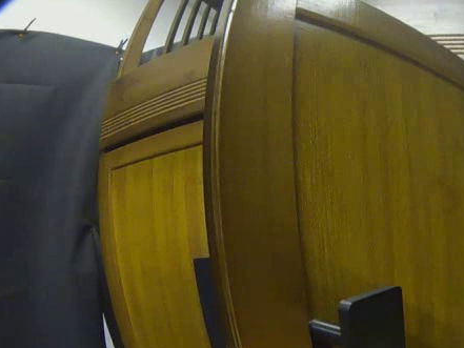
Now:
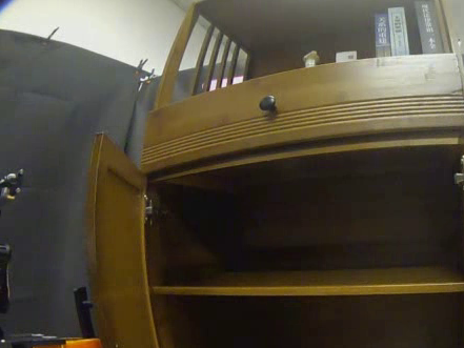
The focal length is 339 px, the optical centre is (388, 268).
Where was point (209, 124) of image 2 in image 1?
[174, 84]
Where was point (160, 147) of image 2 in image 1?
[121, 117]
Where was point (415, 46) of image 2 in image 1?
out of view
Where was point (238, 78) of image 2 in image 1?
hidden
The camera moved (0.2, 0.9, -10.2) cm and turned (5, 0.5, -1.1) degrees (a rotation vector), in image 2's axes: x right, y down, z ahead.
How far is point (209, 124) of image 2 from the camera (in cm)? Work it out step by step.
Same point in image 1: (174, 84)
Lens distortion: too large to triangulate
Depth by eye ~ 44.3 cm
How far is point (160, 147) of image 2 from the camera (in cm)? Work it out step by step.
Same point in image 1: (121, 117)
Lens distortion: too large to triangulate
Depth by eye ~ 45.4 cm
